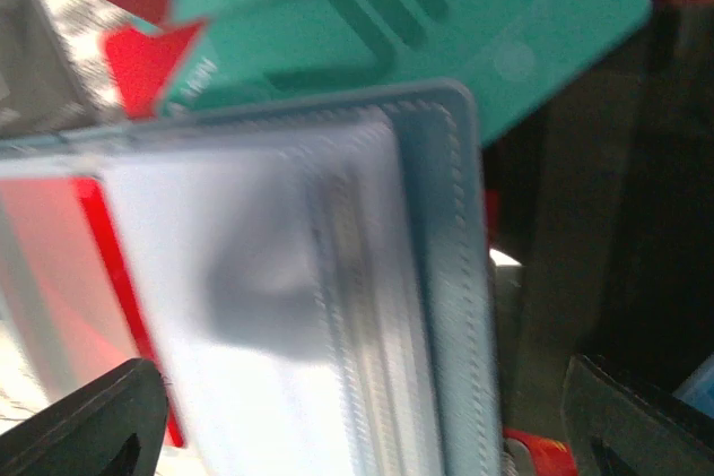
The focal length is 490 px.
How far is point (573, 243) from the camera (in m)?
0.086
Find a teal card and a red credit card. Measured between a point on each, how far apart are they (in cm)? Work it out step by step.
Teal card: pixel (495, 11), depth ≈ 7.7 cm
Red credit card: pixel (142, 54), depth ≈ 10.7 cm
Gap in the image plane ≈ 7.0 cm
Depth gap = 10.7 - 7.7 = 3.0 cm
Straight-line distance = √(gap in the image plane² + depth gap²) = √(7.0² + 3.0²) = 7.6 cm
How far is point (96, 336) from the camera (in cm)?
13.6
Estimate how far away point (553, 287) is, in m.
0.091
